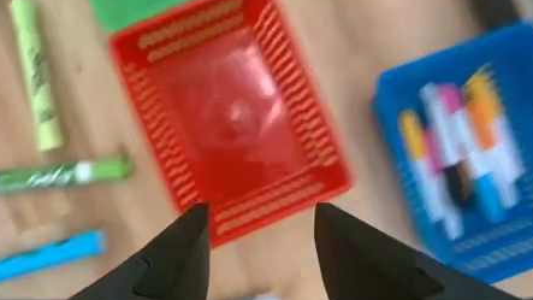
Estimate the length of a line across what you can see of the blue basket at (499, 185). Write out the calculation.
Physical size ≈ 14.9 cm
Edge pixels: (451, 48), (529, 267)
Size in the image = √((529 − 451)² + (267 − 48)²) = 232 px
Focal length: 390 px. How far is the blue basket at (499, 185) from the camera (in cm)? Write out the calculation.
Distance = focal length × physical size / size in the image = 390 × 14.9 / 232 = 25.0 cm
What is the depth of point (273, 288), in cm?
30.6
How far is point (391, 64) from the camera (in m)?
0.308
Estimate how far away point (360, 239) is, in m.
0.081
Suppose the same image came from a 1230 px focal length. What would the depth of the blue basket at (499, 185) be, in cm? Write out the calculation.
Distance = focal length × physical size / size in the image = 1230 × 14.9 / 232 = 79.0 cm
